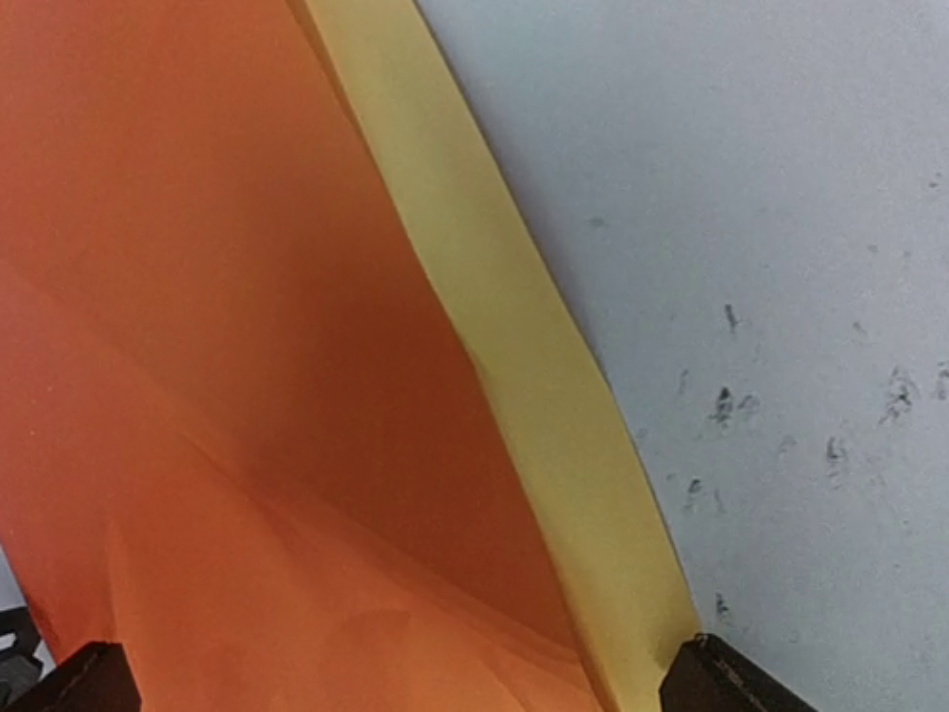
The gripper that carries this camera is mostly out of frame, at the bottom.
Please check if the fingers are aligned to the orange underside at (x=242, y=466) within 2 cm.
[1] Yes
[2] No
2
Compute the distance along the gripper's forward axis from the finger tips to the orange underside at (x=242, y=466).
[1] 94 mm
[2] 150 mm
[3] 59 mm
3
